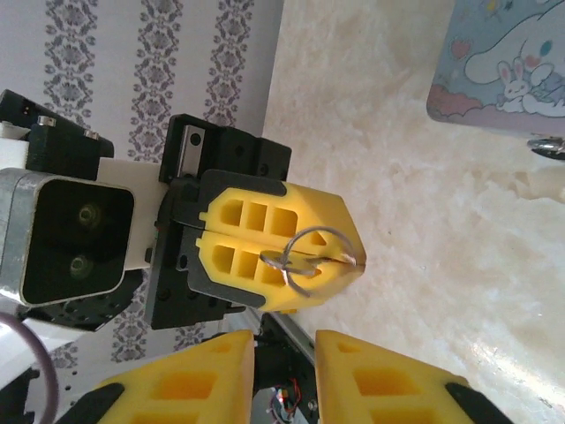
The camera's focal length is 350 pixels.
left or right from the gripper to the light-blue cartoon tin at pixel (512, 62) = right
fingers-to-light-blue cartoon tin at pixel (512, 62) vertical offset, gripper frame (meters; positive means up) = 0.066
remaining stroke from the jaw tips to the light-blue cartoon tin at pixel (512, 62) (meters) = 0.160
